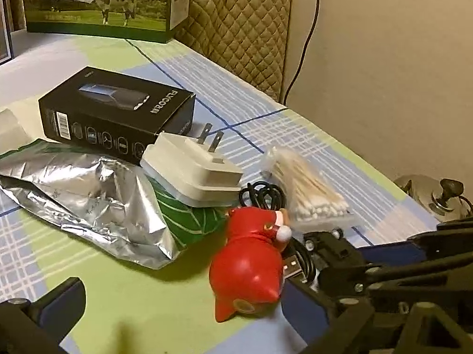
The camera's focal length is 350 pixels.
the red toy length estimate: 66 mm.
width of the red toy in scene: 41 mm.
